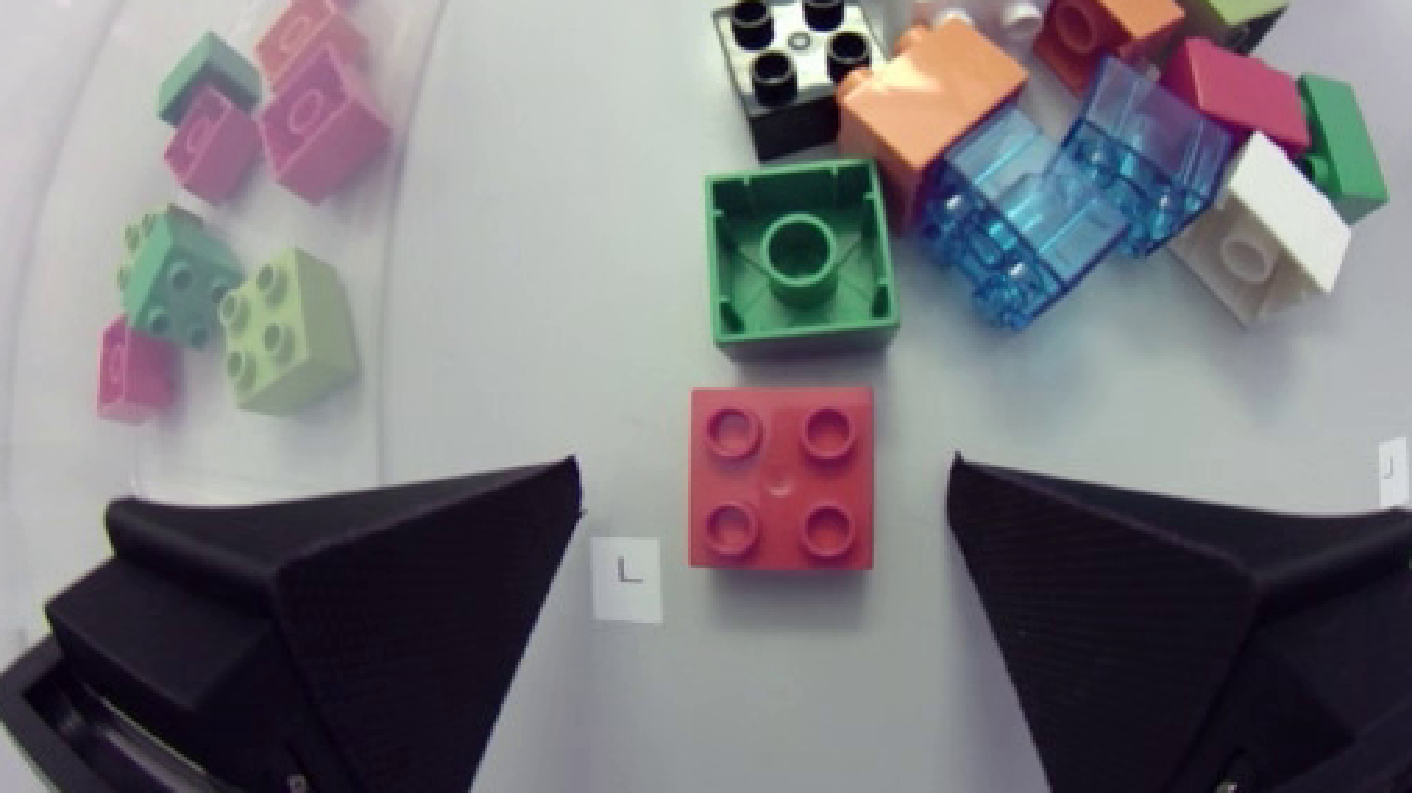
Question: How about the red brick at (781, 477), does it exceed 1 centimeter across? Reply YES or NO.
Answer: YES

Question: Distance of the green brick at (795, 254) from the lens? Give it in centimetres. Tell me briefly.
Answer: 11.7 centimeters or so.

